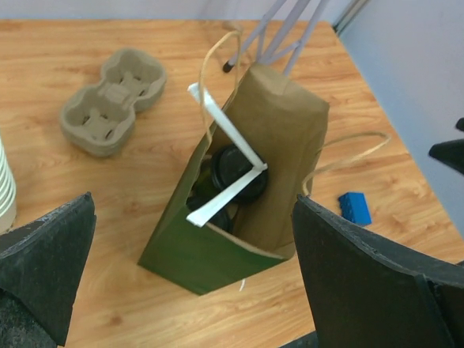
Relative to the hand, does the black lid at pixel <231, 165> fall on the left or right? -> right
Looking at the image, does the green paper bag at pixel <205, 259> sit to the right of the end effector? -> Yep.
Going 0.1 m along the direction the fingers point: short of the black lid at pixel <231, 165> still? -> Yep.
How far away along the pointing direction is the green paper bag from the gripper fingertips, in m? -> 0.074
